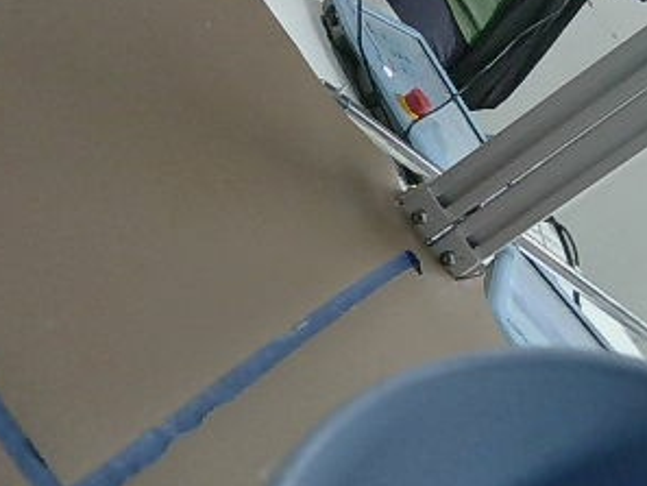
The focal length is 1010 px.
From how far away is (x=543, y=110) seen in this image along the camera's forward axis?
1.966 ft

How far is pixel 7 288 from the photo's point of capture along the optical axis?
0.348m

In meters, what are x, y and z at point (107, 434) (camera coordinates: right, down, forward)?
(-0.069, 0.062, 0.344)

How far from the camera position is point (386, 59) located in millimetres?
1087

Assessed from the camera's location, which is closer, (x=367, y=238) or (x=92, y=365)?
(x=92, y=365)

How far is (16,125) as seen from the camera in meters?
0.402

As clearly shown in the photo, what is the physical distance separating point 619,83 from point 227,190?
9.61 inches

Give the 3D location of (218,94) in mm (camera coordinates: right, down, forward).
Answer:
(-56, -80, 553)

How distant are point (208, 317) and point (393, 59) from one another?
738 mm

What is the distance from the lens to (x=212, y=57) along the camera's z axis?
57.6cm

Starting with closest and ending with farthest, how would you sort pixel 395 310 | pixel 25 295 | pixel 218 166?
pixel 25 295 → pixel 218 166 → pixel 395 310

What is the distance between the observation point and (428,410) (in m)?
0.153

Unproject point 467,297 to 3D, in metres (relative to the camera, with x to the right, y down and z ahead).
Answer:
(0.093, 0.035, 0.646)

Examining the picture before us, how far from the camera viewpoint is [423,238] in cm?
64.9

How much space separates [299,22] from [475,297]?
18.80 inches

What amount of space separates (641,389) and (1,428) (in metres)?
0.217

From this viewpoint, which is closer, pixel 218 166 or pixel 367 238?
pixel 218 166

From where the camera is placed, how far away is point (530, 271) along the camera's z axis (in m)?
1.055

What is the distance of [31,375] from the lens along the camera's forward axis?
333 millimetres

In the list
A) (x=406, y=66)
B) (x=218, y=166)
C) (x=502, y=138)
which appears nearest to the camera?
(x=218, y=166)

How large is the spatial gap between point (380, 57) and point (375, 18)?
9.5 cm

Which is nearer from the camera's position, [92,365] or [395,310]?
[92,365]

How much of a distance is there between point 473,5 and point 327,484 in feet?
4.831
